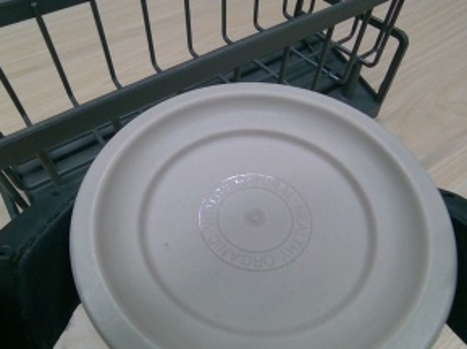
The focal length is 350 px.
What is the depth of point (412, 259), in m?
0.071
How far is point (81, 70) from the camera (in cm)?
29.9
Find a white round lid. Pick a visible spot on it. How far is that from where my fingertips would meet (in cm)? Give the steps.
Where the fingertips would meet: at (246, 204), depth ≈ 11.4 cm
White round lid: at (265, 260), depth ≈ 7.6 cm
Ahead = object depth − fingertip depth = 7.6 − 11.4 = -3.8 cm
Right of the fingertips ≈ 0.1 cm
Down from the fingertips ≈ 1.0 cm
Total distance = √(ahead² + right² + down²) = √((-3.8)² + 0.1² + 1.0²) = 3.9 cm
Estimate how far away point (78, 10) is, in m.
0.362
